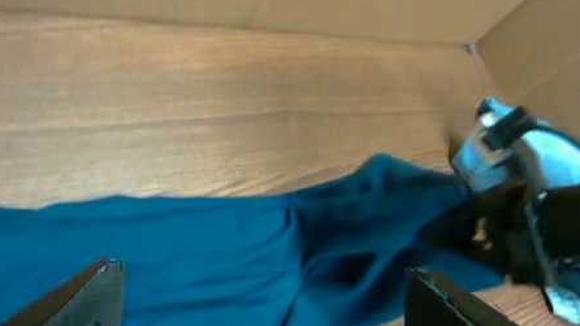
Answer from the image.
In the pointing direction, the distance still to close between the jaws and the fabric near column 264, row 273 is 11.6 inches.
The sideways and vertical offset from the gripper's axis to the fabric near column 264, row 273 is 0.1 inches left and 11.4 inches down.
